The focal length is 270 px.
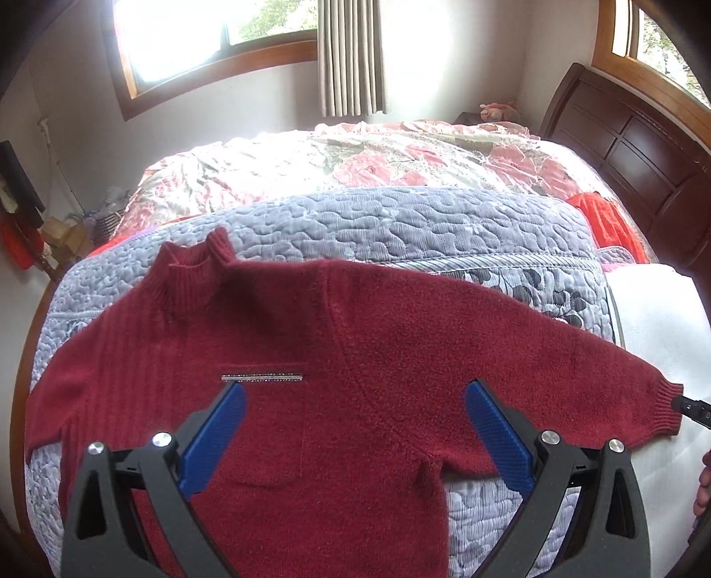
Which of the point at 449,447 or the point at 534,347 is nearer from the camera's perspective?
the point at 449,447

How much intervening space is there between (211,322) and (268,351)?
74mm

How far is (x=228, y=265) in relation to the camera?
240 mm

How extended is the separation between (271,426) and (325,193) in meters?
0.269

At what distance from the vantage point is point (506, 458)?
0.236 ft

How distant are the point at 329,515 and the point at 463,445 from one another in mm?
119

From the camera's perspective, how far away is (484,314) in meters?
0.224

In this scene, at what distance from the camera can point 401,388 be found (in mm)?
208

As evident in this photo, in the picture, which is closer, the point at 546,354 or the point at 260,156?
the point at 546,354

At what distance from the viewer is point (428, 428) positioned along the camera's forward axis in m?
0.191

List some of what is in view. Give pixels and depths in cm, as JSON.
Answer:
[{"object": "sweater", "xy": [310, 377], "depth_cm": 22.2}]

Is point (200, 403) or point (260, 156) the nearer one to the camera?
point (200, 403)

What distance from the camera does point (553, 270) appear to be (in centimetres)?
24.1

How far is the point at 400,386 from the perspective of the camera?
0.209 metres

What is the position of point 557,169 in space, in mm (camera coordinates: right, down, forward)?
(682, -450, 648)

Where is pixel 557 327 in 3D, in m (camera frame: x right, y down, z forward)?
(0.206, 0.024, 0.222)

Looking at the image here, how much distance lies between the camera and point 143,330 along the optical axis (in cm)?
25.6

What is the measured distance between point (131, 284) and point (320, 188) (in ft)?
1.984
